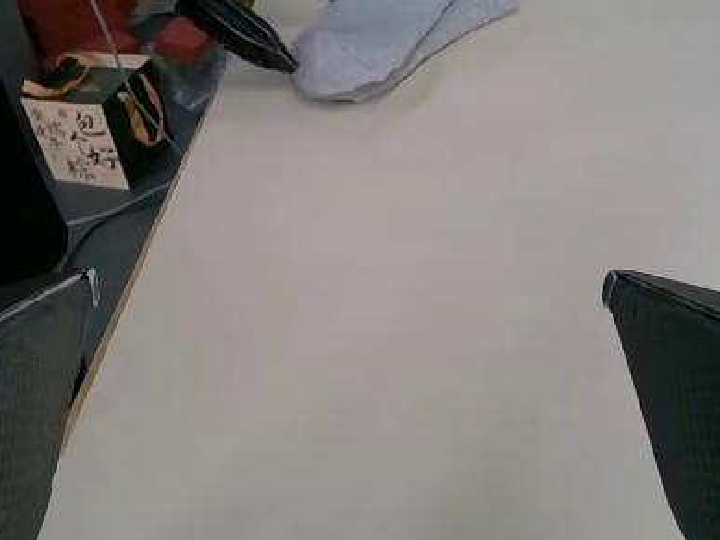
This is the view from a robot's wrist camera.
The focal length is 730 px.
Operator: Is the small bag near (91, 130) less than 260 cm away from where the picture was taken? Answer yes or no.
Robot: yes
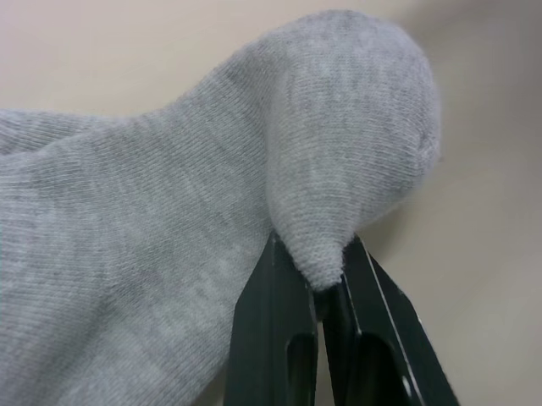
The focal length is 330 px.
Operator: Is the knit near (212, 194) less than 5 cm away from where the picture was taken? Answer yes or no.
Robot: no
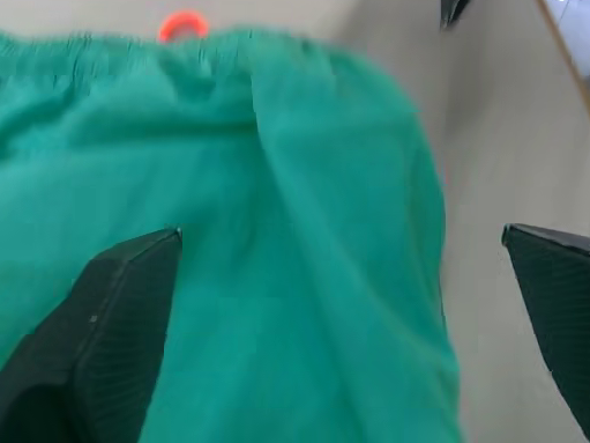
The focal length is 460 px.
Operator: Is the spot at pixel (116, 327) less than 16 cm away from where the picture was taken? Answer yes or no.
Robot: yes
